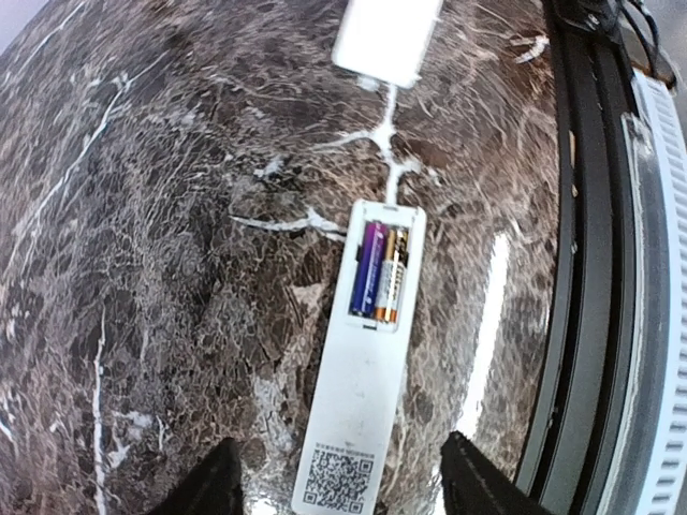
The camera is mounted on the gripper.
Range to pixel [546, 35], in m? Close to 0.234 m.
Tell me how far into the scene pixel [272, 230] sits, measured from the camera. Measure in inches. 7.7 in, roughly.
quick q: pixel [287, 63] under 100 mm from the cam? nope
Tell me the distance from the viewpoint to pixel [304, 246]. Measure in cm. That's 19.1 cm.
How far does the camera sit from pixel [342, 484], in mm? Somewhere near 133 mm.
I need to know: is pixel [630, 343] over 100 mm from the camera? yep
